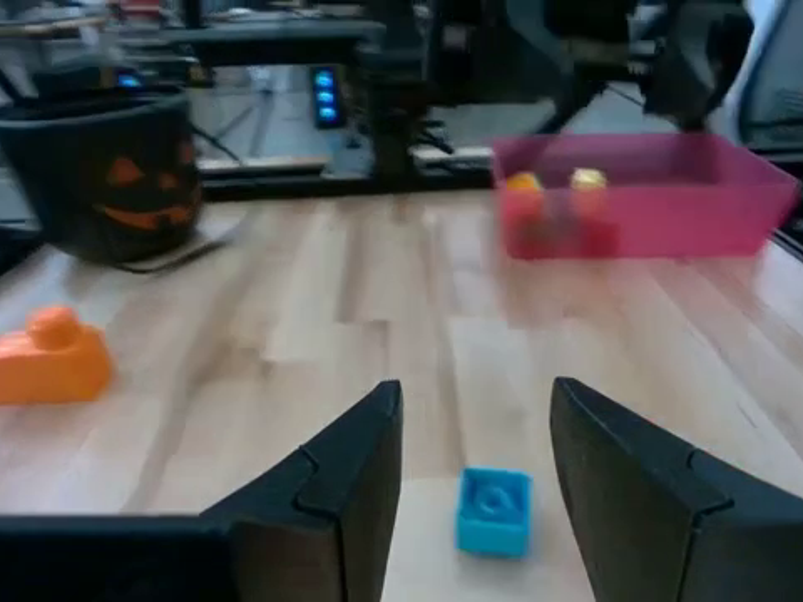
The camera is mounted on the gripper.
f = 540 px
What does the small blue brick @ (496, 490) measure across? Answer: Approximately 3.2 cm.
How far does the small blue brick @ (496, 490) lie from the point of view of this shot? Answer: Approximately 24.6 cm.
